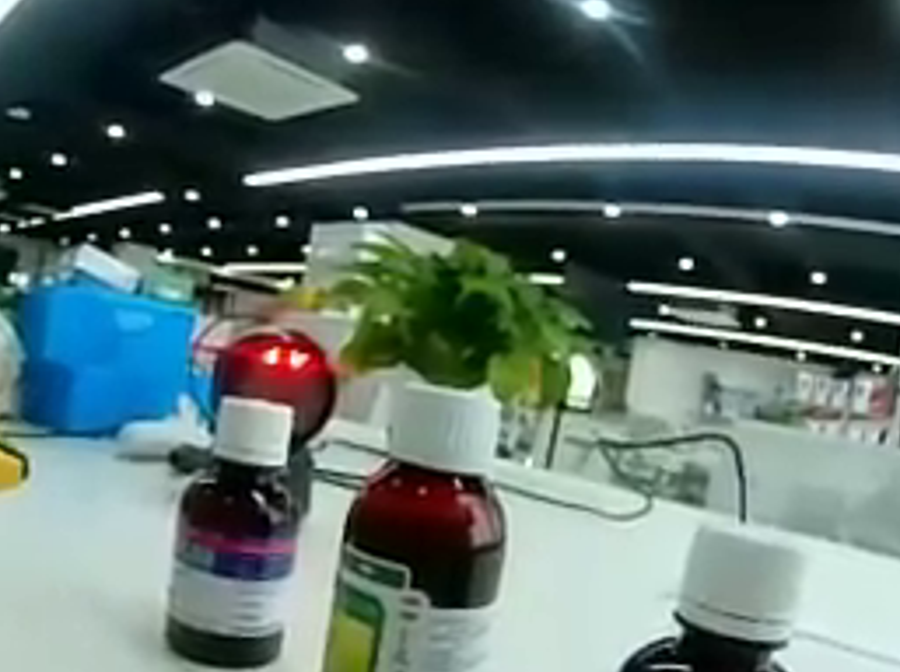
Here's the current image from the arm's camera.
Q: To stretch a string straight from the camera to one object, which needs the longer string, the tall bottle at (x=236, y=509) or the plant?
A: The plant
Q: Should someone behind the camera, looking the same way, grab the tall bottle at (x=236, y=509) with their right or left hand if they want to reach across their body?
A: Right
Q: Poking the plant so it drifts toward the tall bottle at (x=236, y=509): right or left side, as the camera sees it?
A: Right
Q: Leaving out the nearer of the plant and the tall bottle at (x=236, y=509) to the camera, is the plant the one left?
A: Yes
Q: If fog creeps into the image from the top edge, which of the plant or the tall bottle at (x=236, y=509) is swallowed first?
A: The plant
